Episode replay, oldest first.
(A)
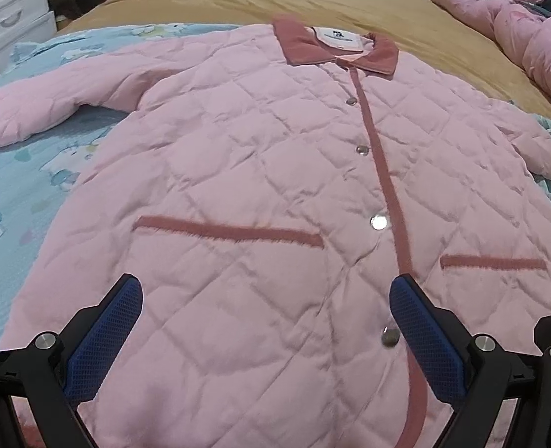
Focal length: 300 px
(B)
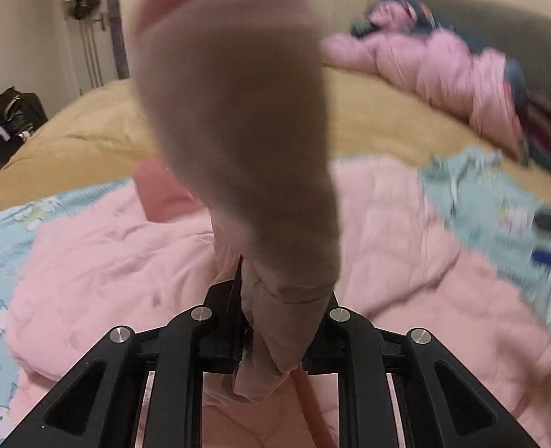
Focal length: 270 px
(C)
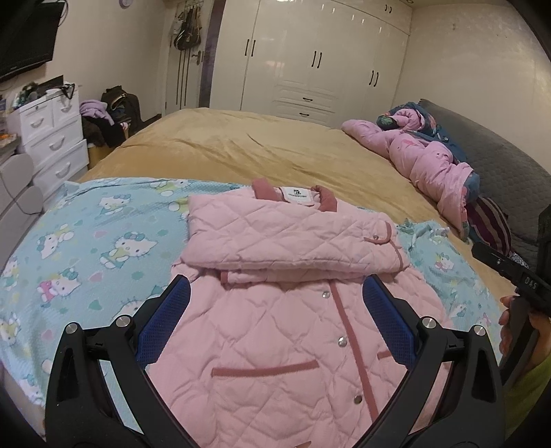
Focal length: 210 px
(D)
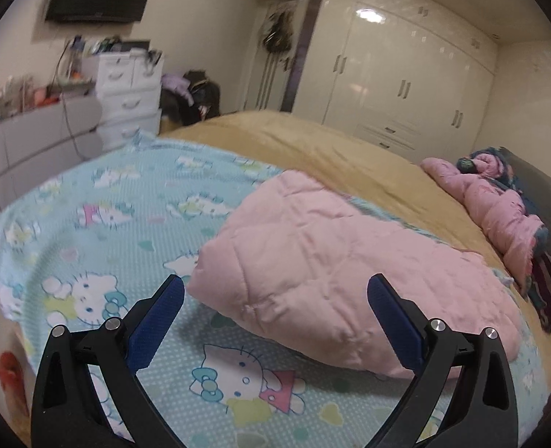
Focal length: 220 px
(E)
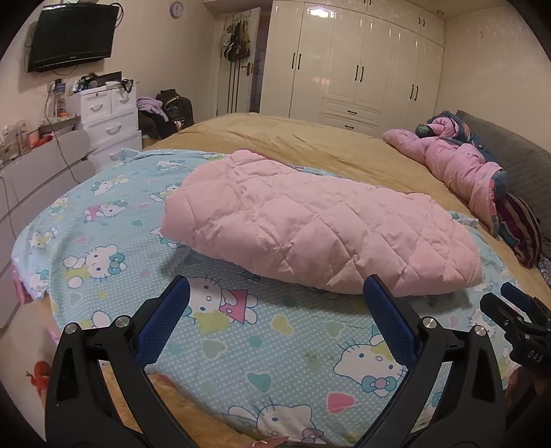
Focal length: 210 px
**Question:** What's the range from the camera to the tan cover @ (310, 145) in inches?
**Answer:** 39.2

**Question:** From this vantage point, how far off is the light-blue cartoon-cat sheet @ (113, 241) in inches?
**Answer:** 12.2

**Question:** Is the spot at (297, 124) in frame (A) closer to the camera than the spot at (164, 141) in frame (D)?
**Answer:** Yes.

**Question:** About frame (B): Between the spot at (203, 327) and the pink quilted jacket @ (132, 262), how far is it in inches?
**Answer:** 7.4

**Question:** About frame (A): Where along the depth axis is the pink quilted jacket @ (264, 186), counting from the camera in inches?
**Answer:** 10.5

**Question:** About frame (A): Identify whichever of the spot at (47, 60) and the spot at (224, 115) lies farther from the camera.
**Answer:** spot at (47, 60)

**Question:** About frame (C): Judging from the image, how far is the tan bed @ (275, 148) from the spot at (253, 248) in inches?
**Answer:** 28.2

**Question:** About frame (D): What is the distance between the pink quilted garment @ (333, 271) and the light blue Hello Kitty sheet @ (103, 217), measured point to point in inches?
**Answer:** 14.7

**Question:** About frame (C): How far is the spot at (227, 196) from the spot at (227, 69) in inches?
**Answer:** 94.0

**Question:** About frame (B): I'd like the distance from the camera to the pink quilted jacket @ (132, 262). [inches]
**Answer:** 8.9

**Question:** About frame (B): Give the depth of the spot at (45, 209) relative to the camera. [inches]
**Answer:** 14.1

